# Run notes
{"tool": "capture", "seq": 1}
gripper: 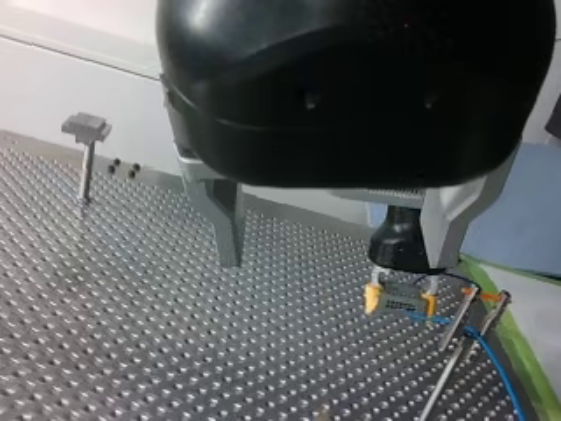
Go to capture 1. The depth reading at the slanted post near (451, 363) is 42.1 centimeters.
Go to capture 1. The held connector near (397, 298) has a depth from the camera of 48.5 centimeters.
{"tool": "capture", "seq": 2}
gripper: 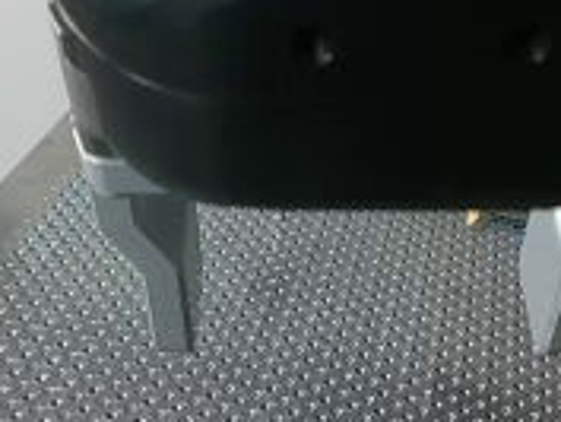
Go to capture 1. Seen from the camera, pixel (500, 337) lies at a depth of 67.0 centimeters.
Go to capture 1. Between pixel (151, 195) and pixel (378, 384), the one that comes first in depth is pixel (378, 384).
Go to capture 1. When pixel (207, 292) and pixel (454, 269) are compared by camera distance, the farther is pixel (454, 269).
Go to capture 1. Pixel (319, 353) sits 53.9 centimeters from the camera.
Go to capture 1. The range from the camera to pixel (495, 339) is 65.9 centimeters.
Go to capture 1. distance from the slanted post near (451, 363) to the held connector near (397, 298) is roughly 8.2 centimeters
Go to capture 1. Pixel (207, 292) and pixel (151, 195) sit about 23.0 centimeters from each other.
